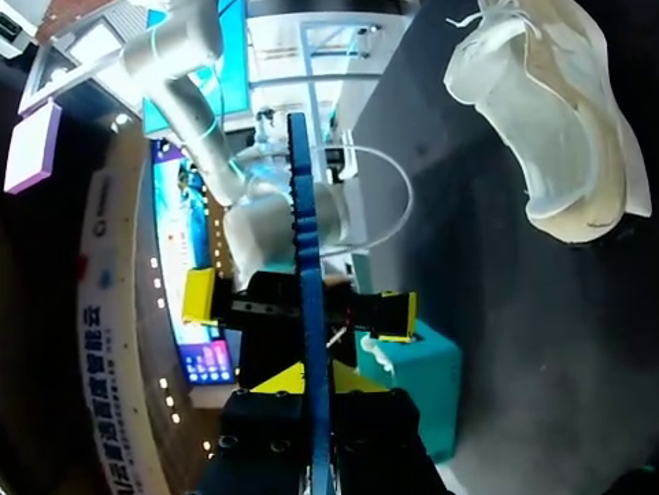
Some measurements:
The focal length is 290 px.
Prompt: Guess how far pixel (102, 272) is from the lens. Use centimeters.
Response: ~434.4 cm

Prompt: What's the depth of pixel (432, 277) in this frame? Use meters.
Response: ~0.591 m

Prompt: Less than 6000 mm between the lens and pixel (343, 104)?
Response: yes

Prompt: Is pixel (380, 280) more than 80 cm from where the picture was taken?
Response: yes

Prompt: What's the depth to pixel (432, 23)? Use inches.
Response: ~14.8 in

